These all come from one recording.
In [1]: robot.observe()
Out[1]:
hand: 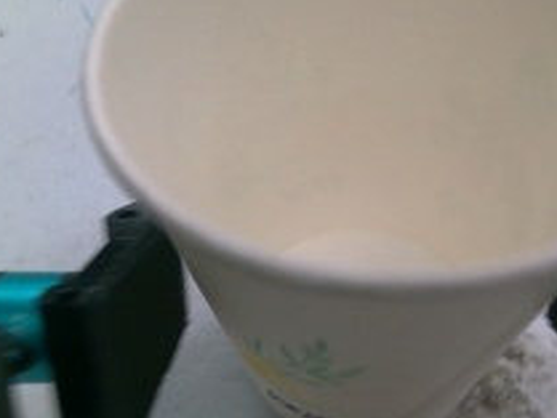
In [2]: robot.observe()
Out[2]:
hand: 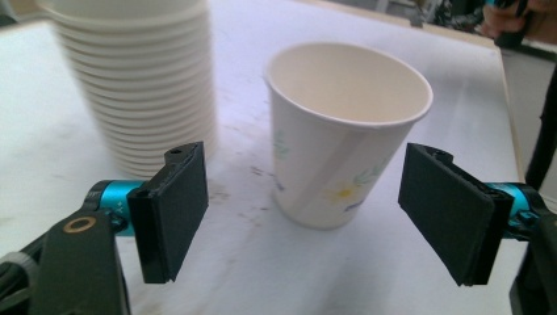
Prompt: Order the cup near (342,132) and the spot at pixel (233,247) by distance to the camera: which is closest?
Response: cup near (342,132)

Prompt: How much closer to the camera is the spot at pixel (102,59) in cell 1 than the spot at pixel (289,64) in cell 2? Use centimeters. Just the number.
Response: 7.7

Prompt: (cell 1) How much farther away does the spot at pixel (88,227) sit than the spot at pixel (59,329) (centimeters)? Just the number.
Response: 9.2

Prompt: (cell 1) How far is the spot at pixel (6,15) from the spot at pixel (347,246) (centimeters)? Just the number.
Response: 19.1

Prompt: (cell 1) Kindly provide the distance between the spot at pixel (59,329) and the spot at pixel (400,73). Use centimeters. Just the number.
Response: 6.2

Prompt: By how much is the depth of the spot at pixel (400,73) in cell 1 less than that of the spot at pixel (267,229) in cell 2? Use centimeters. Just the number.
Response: 6.5

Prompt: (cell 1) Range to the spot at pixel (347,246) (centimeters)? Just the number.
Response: 12.4

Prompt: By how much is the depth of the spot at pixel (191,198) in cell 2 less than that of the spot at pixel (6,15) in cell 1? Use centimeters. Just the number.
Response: 15.1

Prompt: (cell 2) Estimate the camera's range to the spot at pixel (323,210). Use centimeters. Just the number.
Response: 14.7

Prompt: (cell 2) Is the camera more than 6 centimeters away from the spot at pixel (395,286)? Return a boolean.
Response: true

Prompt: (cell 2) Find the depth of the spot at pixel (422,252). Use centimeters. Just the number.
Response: 15.5

